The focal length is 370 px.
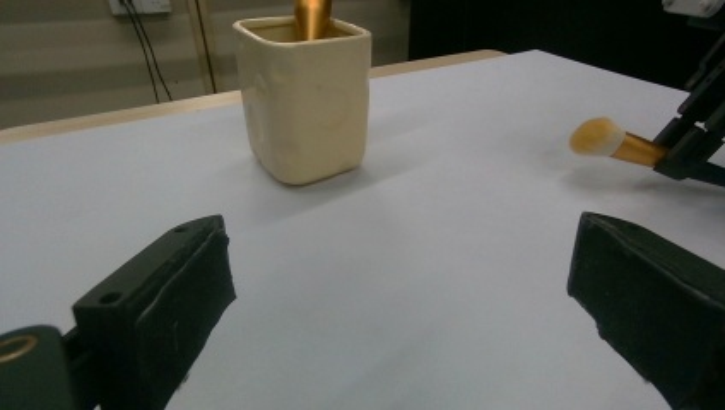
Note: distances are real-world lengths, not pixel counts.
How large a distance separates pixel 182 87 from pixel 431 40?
979mm

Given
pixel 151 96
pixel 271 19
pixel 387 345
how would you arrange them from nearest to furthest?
pixel 387 345, pixel 271 19, pixel 151 96

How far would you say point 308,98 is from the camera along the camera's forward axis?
248 mm

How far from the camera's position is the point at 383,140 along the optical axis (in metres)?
0.36

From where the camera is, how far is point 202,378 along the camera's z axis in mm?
168

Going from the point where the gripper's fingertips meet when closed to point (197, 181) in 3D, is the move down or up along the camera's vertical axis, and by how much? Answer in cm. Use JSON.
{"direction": "up", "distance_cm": 2.6}

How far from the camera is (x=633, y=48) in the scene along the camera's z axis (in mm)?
982

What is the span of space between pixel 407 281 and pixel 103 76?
1.40 m

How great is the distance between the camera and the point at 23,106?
1.12 meters

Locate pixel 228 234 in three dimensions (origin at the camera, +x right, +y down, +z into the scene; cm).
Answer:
(-9.0, 2.0, 24.7)

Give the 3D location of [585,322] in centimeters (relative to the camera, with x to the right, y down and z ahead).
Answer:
(12.2, 6.4, 20.2)

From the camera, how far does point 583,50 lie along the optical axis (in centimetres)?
109.4

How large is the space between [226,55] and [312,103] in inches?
54.16

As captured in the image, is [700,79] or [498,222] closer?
[498,222]

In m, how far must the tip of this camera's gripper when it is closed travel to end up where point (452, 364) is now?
0.10

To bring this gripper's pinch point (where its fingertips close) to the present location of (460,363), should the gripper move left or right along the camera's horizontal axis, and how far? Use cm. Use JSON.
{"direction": "right", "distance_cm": 3.8}

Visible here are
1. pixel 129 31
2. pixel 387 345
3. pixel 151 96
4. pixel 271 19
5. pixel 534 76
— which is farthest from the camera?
pixel 151 96

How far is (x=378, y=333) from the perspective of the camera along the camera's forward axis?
7.51 inches

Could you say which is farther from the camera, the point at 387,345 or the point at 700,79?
the point at 700,79

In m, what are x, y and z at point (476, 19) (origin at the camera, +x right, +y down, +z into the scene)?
(0.432, -0.710, 1.410)

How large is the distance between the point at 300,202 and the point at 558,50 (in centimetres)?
120.7

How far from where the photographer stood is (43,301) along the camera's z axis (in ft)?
0.65

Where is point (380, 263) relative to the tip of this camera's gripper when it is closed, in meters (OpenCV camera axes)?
(0.001, 0.029, 0.117)

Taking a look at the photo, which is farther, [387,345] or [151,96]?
[151,96]

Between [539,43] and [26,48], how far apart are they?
156.0 cm

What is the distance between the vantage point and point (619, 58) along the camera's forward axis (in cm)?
101.7

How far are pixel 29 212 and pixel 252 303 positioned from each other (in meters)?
0.19
